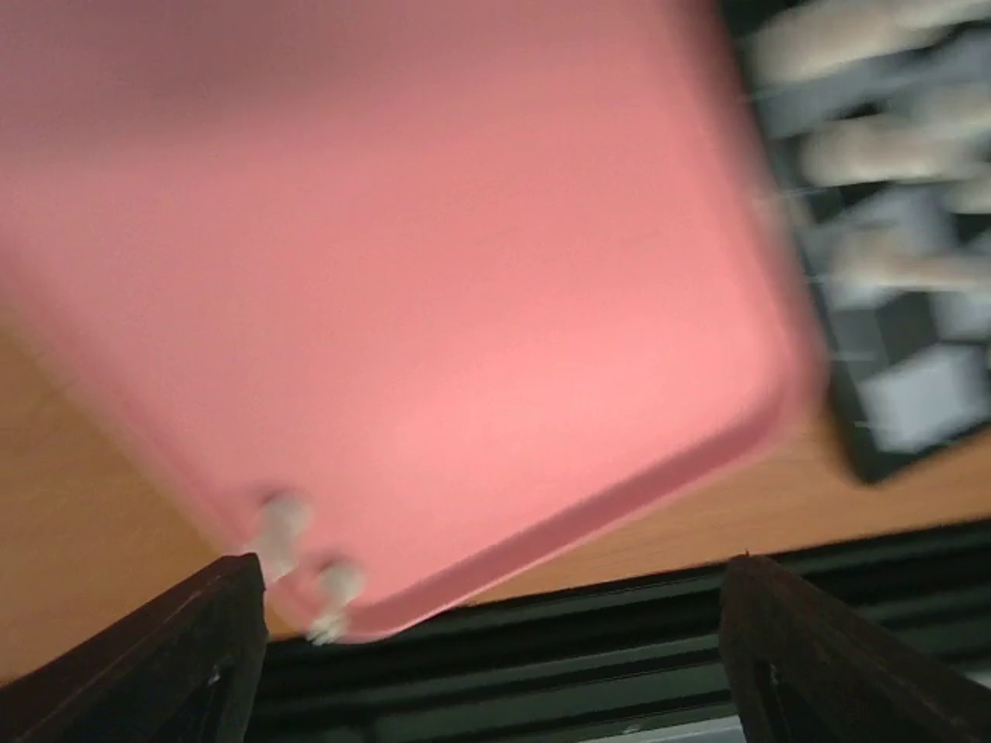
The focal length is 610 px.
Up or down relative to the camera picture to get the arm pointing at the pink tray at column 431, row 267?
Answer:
up
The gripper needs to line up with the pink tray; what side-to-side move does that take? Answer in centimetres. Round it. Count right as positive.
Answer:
-2
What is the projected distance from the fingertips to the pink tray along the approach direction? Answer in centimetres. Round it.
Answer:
13
